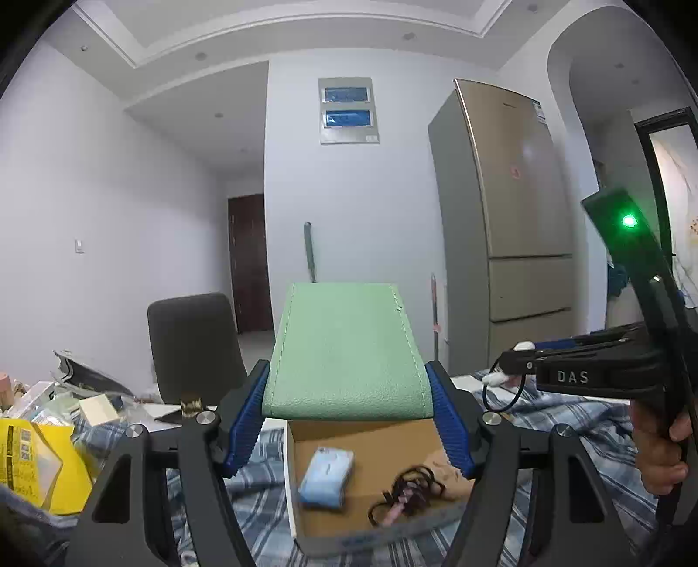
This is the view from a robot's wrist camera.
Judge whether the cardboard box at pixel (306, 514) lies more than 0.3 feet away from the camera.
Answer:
yep
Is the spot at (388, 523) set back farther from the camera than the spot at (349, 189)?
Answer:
nope
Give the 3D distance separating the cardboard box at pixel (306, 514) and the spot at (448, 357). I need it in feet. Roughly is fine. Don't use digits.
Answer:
five feet
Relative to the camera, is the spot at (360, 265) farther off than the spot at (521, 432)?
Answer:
yep
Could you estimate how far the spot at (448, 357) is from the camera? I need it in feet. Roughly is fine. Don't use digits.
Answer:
five feet
